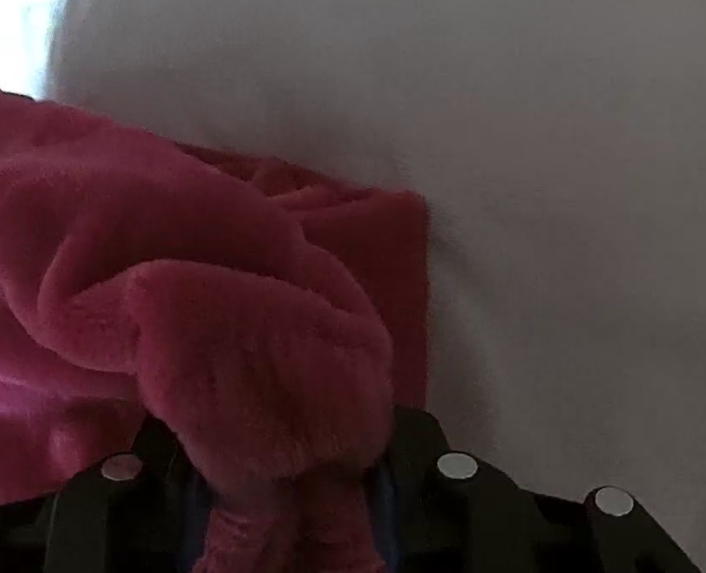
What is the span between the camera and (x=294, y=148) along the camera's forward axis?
18.1 cm

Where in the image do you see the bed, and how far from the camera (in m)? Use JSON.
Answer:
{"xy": [588, 65], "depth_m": 0.132}

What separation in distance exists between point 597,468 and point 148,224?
5.36 inches

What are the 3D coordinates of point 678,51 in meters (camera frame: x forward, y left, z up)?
(0.118, -0.095, 0.063)

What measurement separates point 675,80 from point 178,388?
0.480ft

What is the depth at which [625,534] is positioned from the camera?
6.7 centimetres

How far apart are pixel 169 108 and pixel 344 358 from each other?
0.541ft

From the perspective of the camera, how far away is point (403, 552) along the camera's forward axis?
2.83 inches

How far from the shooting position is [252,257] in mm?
115

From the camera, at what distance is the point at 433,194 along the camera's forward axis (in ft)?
0.520

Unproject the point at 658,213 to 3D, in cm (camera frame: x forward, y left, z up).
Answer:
(12.7, -8.5, 1.8)

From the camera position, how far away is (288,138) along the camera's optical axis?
0.182m

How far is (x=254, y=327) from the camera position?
0.092 metres

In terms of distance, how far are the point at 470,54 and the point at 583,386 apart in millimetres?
103

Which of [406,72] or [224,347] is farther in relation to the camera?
[406,72]

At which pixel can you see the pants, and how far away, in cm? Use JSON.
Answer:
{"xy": [138, 294], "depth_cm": 9.1}

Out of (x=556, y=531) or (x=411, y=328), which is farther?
(x=411, y=328)

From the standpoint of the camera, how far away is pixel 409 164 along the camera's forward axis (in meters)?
0.162

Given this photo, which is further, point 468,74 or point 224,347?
point 468,74
